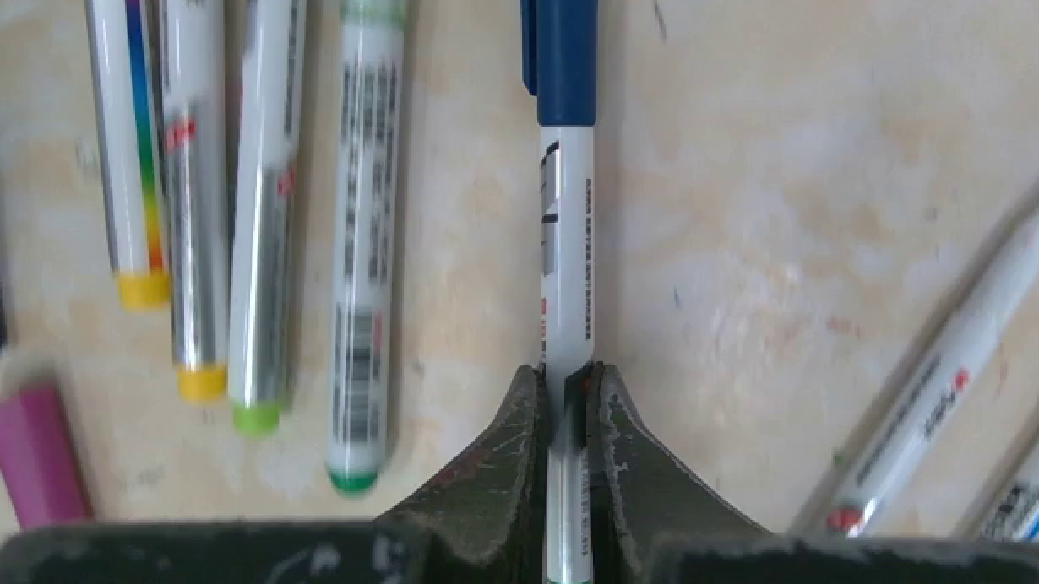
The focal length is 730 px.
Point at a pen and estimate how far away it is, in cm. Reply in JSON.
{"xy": [369, 232], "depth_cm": 13.5}
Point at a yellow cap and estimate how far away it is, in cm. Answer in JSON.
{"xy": [144, 291], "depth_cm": 14.0}
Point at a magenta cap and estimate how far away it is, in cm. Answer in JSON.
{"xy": [24, 422], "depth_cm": 14.4}
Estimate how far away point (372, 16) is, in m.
0.128
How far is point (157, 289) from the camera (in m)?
0.140
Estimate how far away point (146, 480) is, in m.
0.157
